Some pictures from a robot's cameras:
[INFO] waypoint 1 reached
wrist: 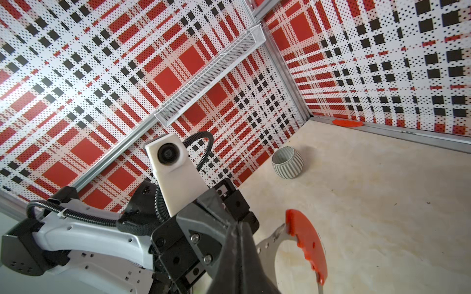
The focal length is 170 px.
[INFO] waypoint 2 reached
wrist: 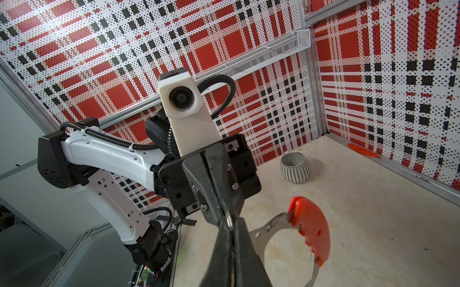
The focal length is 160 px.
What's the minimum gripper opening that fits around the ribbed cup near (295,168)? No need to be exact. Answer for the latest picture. ~0.10m
